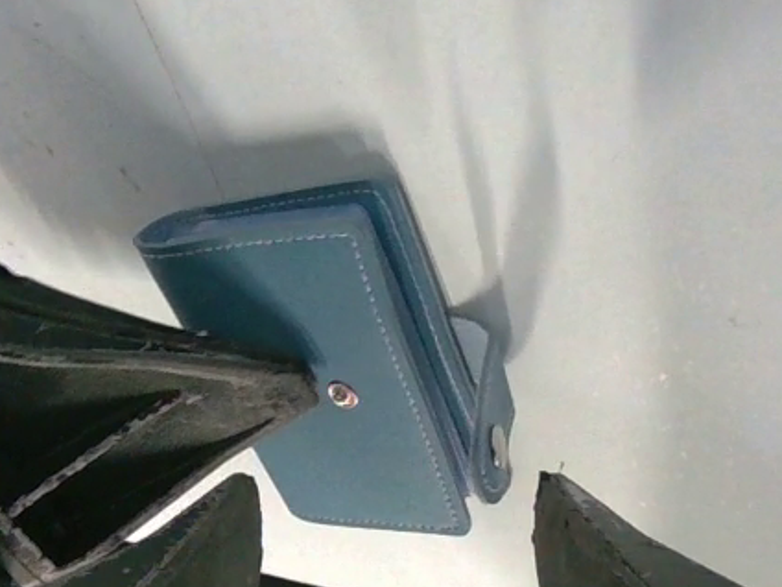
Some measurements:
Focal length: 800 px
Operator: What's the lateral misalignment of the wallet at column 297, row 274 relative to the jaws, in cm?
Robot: 2.4 left
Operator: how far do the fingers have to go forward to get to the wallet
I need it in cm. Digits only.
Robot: 6.3
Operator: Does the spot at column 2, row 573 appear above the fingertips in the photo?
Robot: no
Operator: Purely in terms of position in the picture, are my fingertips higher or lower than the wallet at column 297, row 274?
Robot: lower
